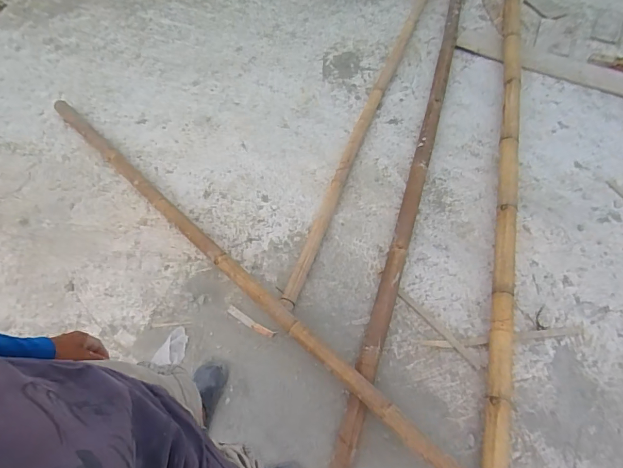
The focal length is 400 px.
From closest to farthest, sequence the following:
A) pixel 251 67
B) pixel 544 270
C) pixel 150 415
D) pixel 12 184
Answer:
pixel 150 415, pixel 544 270, pixel 12 184, pixel 251 67

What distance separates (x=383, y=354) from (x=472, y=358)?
29.1 cm

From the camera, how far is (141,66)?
2.145 m

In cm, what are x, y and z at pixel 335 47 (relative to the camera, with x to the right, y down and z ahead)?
(13.5, -103.8, 221.9)

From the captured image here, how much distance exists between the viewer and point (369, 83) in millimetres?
1997

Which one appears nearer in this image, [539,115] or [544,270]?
[544,270]

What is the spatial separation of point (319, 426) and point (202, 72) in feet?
5.823

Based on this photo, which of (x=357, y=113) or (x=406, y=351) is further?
(x=357, y=113)

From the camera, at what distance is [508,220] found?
1451 mm

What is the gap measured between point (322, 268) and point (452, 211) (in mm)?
585

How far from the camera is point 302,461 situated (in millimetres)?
1151

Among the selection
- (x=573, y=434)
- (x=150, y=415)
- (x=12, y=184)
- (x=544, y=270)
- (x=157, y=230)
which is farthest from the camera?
(x=12, y=184)

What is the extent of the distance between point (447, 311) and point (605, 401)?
20.92 inches

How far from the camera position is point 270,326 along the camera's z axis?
1381mm

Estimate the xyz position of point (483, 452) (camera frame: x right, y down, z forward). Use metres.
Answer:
(0.483, 0.616, 1.103)

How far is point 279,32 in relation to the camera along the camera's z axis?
2.195 meters

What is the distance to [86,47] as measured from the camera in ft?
7.281

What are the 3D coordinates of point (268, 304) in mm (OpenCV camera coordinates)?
(-145, 238, 1339)

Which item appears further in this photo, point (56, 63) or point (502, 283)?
point (56, 63)

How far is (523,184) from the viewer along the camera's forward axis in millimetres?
1640

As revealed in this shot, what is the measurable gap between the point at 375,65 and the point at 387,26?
12.65 inches

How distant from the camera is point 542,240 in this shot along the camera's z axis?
153.1cm

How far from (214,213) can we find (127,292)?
1.474 ft
